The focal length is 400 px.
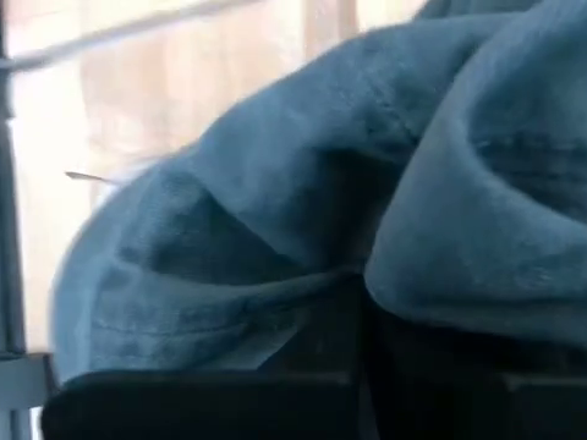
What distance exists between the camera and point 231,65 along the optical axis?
0.603 ft

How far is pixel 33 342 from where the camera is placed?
0.206 m

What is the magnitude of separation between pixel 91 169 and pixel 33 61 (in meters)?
0.065

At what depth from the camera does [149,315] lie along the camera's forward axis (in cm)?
8.6

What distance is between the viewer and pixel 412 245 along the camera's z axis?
7.3cm

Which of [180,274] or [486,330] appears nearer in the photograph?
[486,330]

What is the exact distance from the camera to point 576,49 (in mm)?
75

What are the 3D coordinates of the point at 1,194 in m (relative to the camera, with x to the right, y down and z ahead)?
(-0.150, -0.013, 0.212)

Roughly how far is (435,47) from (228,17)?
13.2 centimetres

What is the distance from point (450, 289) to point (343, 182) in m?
0.038

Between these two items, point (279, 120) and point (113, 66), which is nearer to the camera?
point (279, 120)

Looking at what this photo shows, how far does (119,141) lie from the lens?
0.647ft

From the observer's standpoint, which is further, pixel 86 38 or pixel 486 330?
pixel 86 38

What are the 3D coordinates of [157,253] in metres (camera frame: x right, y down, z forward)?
(-0.030, 0.007, 0.089)

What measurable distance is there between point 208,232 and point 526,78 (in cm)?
7.4

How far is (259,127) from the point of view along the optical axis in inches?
3.46

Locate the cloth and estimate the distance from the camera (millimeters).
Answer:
[415,264], 73 millimeters

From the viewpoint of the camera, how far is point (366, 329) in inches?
3.20
